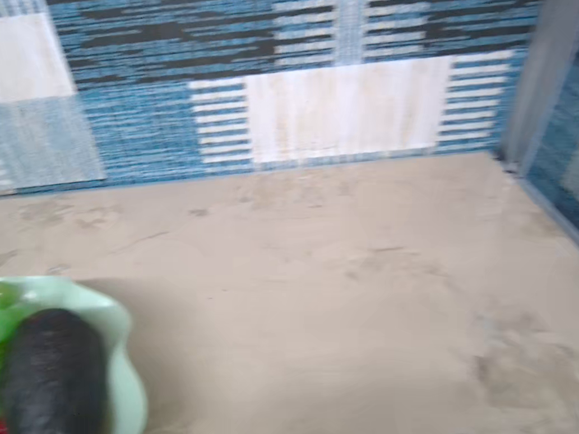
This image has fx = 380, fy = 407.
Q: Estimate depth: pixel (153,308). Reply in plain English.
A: Roughly 13.0 inches from the viewpoint.
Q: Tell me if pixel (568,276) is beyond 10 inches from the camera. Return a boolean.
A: true
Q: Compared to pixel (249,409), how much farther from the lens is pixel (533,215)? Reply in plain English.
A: 6.3 inches, approximately.
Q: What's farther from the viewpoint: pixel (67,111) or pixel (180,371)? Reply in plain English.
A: I'd go with pixel (67,111).
